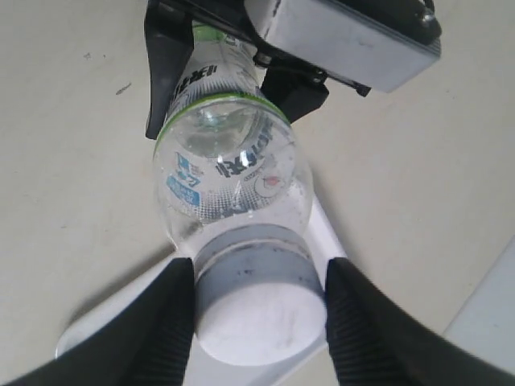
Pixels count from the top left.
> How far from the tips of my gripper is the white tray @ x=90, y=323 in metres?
0.269
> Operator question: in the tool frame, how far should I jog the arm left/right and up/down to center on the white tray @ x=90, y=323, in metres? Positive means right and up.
(-0.137, -0.157)
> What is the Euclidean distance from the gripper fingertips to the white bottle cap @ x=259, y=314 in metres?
0.026
